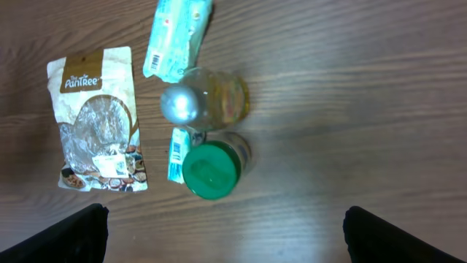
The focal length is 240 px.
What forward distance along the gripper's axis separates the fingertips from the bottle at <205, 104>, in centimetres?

About 11.2 cm

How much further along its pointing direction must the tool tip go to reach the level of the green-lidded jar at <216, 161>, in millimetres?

About 154 mm

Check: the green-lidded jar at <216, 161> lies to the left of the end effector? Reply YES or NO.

YES

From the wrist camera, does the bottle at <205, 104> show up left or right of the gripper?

Left

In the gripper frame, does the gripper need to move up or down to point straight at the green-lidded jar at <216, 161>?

Down

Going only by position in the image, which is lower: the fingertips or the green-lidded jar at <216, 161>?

The fingertips

